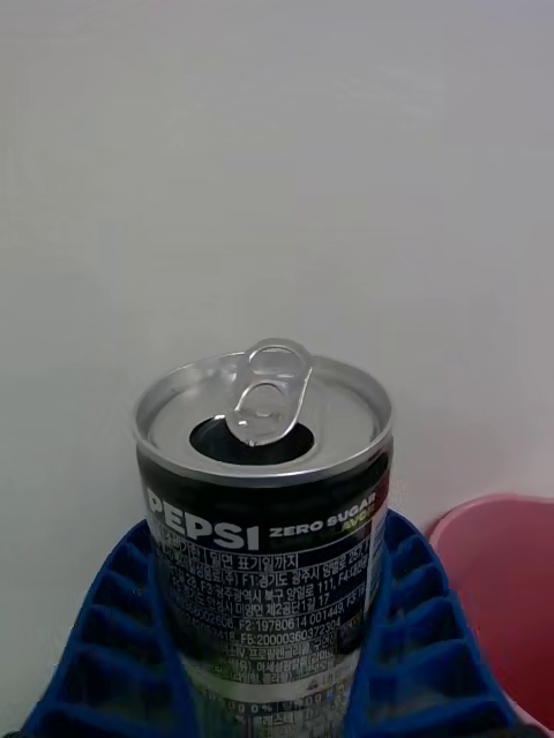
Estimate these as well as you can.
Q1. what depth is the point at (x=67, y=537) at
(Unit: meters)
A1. approximately 0.183 m

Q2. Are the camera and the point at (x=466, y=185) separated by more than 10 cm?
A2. yes

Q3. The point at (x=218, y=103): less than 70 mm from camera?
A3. no

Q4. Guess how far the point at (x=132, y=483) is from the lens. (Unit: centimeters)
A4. approximately 18.5 cm

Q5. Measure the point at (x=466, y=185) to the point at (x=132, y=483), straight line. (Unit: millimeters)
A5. approximately 189 mm

